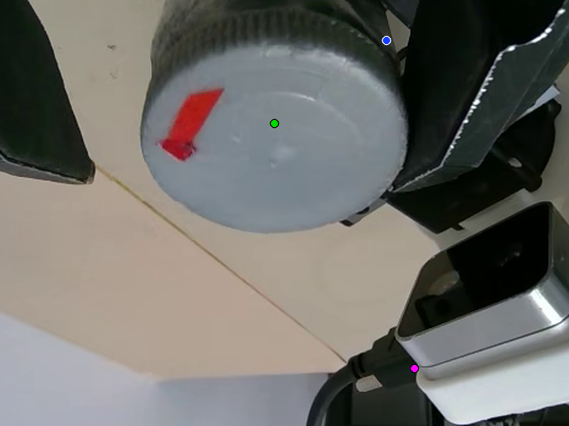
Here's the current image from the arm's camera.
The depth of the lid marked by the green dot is 8 centimetres.
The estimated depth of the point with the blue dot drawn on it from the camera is 8 centimetres.
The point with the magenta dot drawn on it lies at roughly 14 centimetres from the camera.
